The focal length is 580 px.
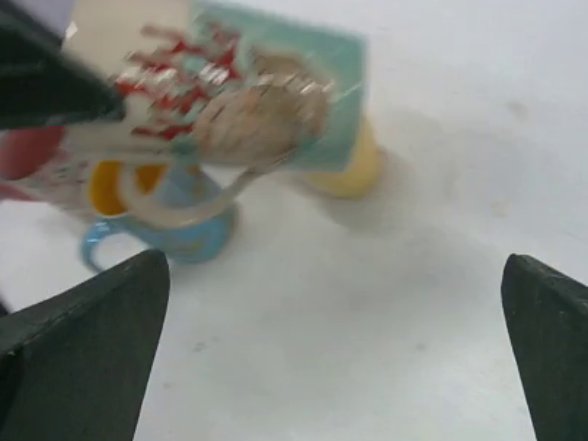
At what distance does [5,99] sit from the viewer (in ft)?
0.830

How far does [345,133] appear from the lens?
0.927 feet

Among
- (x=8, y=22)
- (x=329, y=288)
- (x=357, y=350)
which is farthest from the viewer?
(x=329, y=288)

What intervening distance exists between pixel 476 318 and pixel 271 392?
0.577 feet

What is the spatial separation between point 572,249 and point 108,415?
0.387 m

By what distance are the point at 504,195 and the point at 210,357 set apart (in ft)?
0.939

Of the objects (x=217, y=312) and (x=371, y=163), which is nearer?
(x=371, y=163)

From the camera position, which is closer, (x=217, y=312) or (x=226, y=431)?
(x=226, y=431)

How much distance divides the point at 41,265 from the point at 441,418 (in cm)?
45.9

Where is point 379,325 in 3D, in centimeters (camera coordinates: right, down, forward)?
(6.9, 8.3, 45.8)

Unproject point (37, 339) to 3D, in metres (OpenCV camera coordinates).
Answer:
(-0.039, 0.018, 0.092)

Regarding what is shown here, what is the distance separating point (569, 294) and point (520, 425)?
0.323 m

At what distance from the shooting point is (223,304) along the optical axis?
0.529m

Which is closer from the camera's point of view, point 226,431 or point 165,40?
point 165,40

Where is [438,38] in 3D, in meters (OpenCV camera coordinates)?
(0.143, -0.180, 0.548)

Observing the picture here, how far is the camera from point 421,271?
1.511 ft

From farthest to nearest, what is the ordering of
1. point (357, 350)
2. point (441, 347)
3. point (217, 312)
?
point (217, 312)
point (357, 350)
point (441, 347)

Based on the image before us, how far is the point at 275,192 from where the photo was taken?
55.6 centimetres

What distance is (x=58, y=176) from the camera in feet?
1.791

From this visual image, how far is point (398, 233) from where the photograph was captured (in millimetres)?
483

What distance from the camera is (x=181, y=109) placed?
10.51 inches

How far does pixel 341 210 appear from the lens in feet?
1.692

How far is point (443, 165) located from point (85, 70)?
32.3cm
